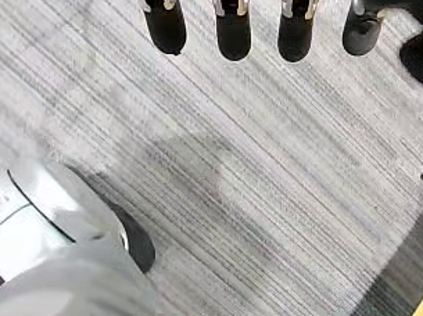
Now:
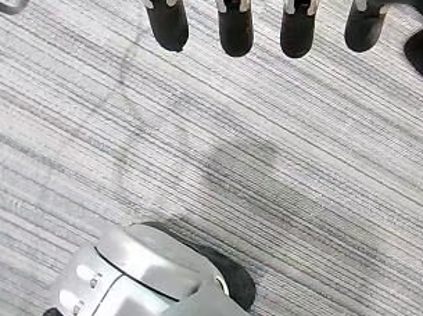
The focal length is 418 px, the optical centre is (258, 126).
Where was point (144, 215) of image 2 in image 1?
[62, 161]
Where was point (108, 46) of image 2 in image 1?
out of view
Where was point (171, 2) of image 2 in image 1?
on the gripper
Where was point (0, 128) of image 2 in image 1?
out of view
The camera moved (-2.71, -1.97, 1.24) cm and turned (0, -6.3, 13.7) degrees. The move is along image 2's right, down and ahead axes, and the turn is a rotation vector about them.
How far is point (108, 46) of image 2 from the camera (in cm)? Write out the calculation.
Same point in image 1: out of view, so can't triangulate
Depth ≈ 57.8 cm
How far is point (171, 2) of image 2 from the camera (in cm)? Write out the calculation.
Same point in image 1: it moves with the camera, so can't triangulate
Depth ≈ 15.9 cm
